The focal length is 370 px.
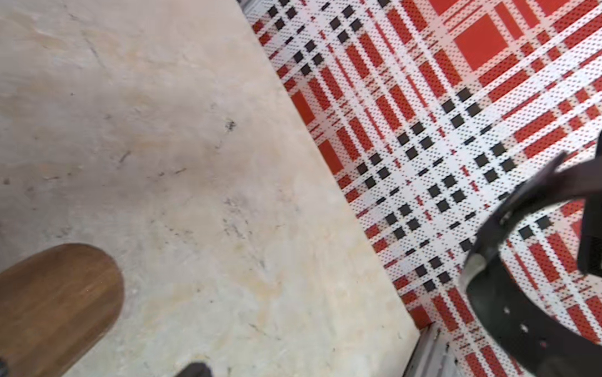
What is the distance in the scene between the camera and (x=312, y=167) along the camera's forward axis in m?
0.646

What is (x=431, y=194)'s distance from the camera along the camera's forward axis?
682 mm

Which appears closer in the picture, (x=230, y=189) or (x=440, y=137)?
(x=230, y=189)

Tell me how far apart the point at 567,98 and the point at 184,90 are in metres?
0.581

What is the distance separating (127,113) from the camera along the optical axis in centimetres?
40.9

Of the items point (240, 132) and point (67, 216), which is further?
point (240, 132)

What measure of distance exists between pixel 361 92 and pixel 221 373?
1.773 feet

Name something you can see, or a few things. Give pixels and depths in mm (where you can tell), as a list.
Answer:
- stand [31, 311]: 193 mm
- held watch [516, 317]

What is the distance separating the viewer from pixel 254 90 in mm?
627

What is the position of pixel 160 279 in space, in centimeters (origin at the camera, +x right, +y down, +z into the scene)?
(-11.1, 7.0, 34.4)

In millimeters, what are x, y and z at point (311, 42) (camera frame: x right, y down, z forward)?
(28, -284, 773)

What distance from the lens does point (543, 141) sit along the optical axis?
57.1 centimetres

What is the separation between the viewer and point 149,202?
1.231 feet

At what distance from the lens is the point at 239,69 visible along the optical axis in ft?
2.036

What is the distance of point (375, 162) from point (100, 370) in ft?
1.816

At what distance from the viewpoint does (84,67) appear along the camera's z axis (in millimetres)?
400

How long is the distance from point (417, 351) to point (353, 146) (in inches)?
14.66

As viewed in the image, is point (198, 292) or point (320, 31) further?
point (320, 31)
